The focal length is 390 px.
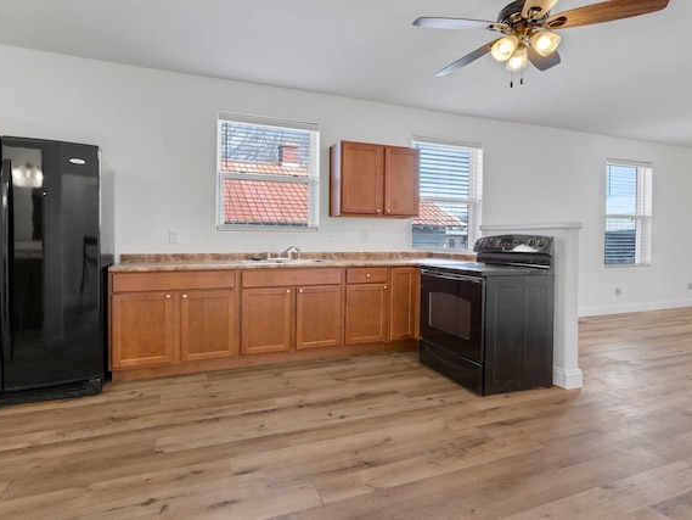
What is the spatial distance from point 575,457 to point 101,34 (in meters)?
4.13

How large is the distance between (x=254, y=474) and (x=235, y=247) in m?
2.39

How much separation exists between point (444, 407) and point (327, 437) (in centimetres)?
87

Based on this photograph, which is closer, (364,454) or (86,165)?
(364,454)

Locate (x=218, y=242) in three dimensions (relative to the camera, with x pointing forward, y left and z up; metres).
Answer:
(3.73, 1.25, 0.17)

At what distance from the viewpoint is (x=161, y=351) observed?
2946 mm

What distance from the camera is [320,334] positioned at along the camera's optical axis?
11.3 ft

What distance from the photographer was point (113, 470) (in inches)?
70.1

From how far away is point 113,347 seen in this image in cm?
283

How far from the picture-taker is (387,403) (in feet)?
8.54

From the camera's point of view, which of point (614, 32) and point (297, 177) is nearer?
point (614, 32)

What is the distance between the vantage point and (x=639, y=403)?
8.73ft

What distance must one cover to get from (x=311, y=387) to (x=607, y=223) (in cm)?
539

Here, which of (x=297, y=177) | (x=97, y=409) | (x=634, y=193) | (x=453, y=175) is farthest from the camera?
(x=634, y=193)

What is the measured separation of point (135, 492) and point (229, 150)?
3000 mm

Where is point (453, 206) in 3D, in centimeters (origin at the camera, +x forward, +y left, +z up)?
(492, -134, 68)

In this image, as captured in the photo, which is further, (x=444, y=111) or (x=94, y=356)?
(x=444, y=111)

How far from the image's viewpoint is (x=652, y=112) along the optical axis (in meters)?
4.72

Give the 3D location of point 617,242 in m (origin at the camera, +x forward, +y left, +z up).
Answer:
(6.02, -4.13, 0.26)

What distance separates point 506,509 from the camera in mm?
1576

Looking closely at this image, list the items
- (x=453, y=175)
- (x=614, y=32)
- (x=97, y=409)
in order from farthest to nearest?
(x=453, y=175), (x=614, y=32), (x=97, y=409)

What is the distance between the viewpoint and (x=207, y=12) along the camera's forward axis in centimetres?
262

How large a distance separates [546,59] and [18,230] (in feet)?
11.9
